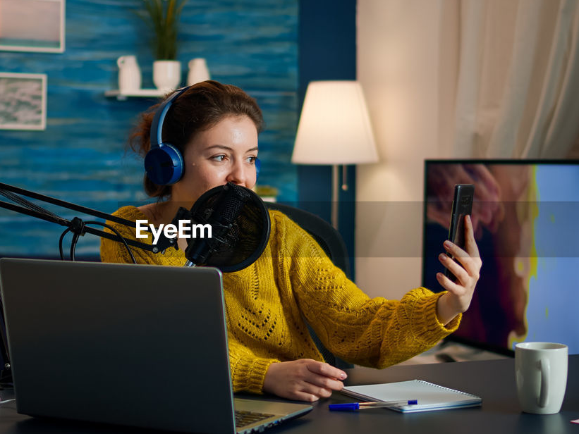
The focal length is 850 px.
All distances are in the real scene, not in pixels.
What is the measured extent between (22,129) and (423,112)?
1.69m

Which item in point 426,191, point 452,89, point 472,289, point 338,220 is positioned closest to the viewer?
point 472,289

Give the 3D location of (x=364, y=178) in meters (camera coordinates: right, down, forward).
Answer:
(0.35, -0.18, 4.03)

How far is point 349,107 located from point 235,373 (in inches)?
96.5

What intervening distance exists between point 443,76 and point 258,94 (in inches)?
38.6

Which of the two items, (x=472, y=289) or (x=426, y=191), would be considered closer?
(x=472, y=289)

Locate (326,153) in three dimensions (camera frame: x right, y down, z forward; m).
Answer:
(0.15, -0.27, 3.61)

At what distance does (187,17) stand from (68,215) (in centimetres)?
104

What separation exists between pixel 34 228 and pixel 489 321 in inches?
78.6

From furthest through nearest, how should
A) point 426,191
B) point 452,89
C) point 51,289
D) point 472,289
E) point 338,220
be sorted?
point 338,220 > point 452,89 > point 426,191 > point 472,289 > point 51,289

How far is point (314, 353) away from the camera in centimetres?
167

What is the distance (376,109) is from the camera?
12.9 feet

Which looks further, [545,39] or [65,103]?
[65,103]

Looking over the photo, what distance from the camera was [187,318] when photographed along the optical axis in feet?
3.35

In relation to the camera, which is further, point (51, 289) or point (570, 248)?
point (570, 248)

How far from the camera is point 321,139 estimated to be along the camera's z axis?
363 cm

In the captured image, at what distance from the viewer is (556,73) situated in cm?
274

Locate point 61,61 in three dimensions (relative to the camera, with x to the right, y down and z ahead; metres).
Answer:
(-0.98, -0.67, 3.64)

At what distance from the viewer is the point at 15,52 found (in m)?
3.57

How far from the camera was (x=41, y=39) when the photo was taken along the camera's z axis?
3.61 meters

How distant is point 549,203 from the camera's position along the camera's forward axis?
2.33 meters

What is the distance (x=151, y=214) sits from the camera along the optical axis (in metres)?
1.66

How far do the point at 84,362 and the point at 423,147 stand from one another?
2635mm
